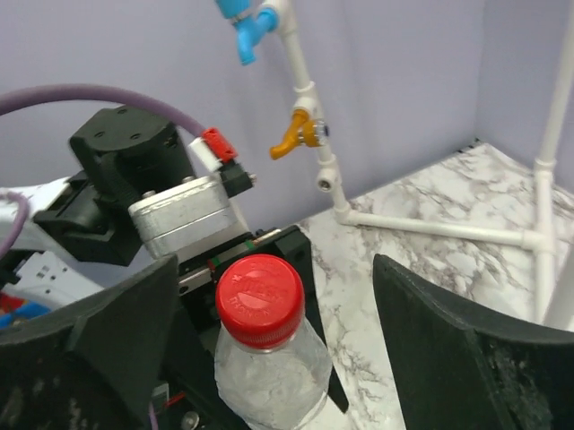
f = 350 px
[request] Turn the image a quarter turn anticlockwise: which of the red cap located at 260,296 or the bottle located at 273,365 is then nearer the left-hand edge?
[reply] the red cap
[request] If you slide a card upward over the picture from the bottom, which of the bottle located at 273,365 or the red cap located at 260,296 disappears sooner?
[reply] the bottle
